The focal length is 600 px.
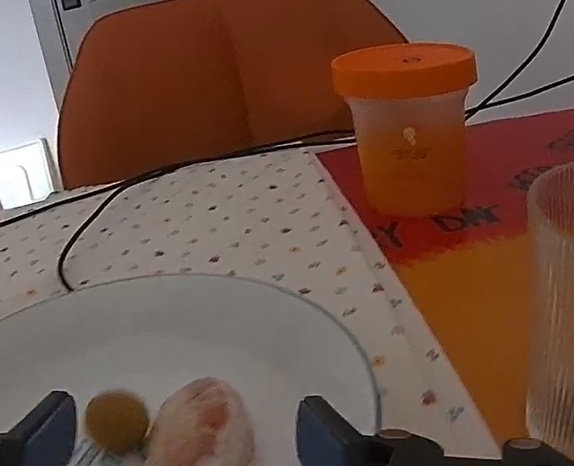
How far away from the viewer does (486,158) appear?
49.5 cm

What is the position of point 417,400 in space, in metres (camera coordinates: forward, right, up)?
(0.241, 0.055, -0.068)

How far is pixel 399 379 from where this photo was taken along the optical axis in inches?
9.98

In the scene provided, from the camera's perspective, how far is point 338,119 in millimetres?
769

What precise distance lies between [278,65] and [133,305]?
0.548m

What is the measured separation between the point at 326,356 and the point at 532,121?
44.1cm

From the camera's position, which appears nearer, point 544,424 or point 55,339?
point 544,424

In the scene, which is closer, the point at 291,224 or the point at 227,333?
the point at 227,333

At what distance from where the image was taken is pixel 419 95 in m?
0.370

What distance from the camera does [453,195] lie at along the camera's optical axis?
0.416 m

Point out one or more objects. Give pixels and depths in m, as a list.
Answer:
- dotted table (183,221): 0.453 m
- white plate (167,318): 0.285 m
- small yellow fruit (116,421): 0.225 m

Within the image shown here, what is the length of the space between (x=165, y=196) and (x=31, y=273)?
14.2 cm

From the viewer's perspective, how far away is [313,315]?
0.250m

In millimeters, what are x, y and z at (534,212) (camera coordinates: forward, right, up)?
(182, 79, 7)

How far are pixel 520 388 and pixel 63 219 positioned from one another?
396 mm

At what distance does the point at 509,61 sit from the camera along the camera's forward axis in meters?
1.000

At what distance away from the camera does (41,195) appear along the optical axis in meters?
1.691
